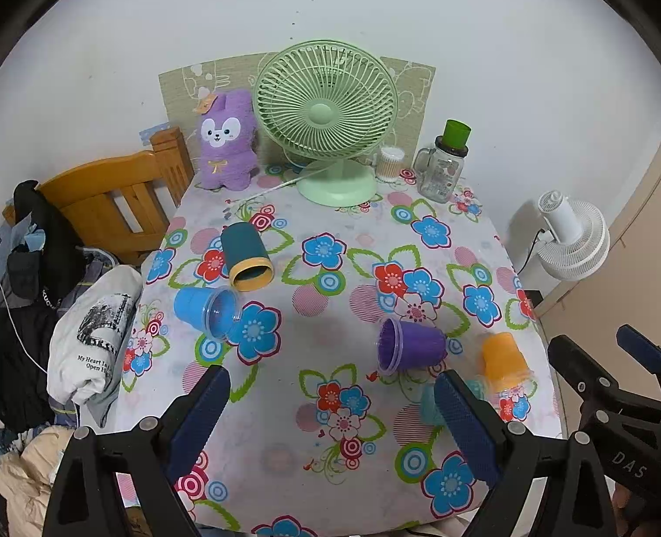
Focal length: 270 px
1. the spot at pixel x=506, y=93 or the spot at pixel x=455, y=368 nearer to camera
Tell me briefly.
Looks like the spot at pixel x=455, y=368.
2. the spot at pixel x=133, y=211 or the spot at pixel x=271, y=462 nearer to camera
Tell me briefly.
Looks like the spot at pixel x=271, y=462.
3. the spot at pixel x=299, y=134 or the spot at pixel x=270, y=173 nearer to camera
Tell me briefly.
Looks like the spot at pixel x=299, y=134.
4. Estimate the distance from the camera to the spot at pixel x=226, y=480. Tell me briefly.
Roughly 0.236 metres.
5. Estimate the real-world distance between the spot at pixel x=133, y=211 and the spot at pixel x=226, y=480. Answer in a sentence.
The distance is about 0.751 metres.
